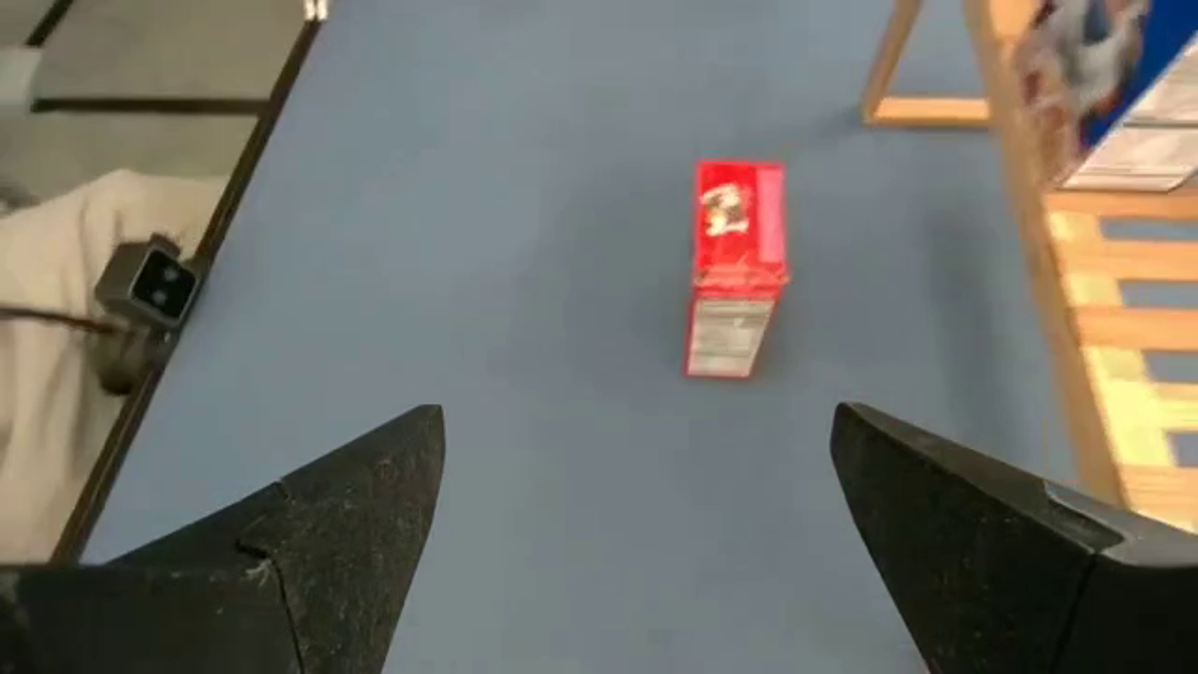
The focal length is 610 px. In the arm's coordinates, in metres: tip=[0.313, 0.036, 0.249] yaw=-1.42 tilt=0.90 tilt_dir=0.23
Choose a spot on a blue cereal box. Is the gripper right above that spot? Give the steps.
Blue cereal box: pixel (1105, 58)
Where the gripper would land: (659, 605)
Error right in the picture ≈ 0.153 m
Error up in the picture ≈ 0.137 m
Picture right, in the arm's axes = (cos(yaw), sin(yaw)) = (cos(-1.42), sin(-1.42)) = (0.150, -0.989)
Picture up, in the arm's axes = (-sin(yaw), cos(yaw)) = (0.989, 0.150)
Move = error right × picture right + error up × picture up = 0.153 × (0.150, -0.989) + 0.137 × (0.989, 0.150) = (0.158, -0.131) m
New position = tip + move = (0.313, 0.036) + (0.158, -0.131) = (0.471, -0.095) m
Length of the move = √(0.158² + (-0.131)²) = 0.205 m
Lined up (within 0.02 m)? 0.205 ≥ 0.02, so no
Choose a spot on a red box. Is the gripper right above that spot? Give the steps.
Red box: pixel (742, 272)
Where the gripper would land: (659, 605)
Error right in the picture ≈ 0.044 m
Error up in the picture ≈ 0.122 m
Picture right, in the arm's axes = (cos(yaw), sin(yaw)) = (cos(-1.42), sin(-1.42)) = (0.150, -0.989)
Picture up, in the arm's axes = (-sin(yaw), cos(yaw)) = (0.989, 0.150)
Move = error right × picture right + error up × picture up = 0.044 × (0.150, -0.989) + 0.122 × (0.989, 0.150) = (0.127, -0.025) m
New position = tip + move = (0.313, 0.036) + (0.127, -0.025) = (0.440, 0.011) m
Length of the move = √(0.127² + (-0.025)²) = 0.129 m
Lined up (within 0.02 m)? 0.129 ≥ 0.02, so no
